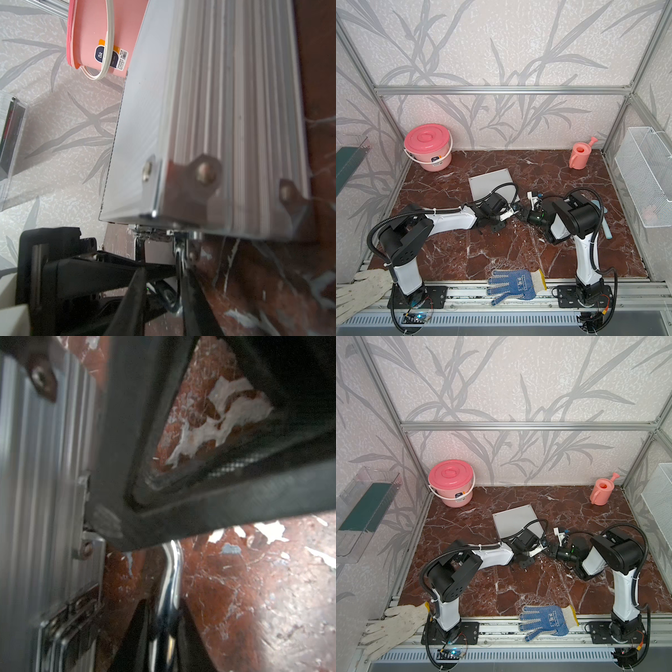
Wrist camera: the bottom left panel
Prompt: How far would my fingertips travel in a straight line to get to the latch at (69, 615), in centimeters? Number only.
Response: 4.3

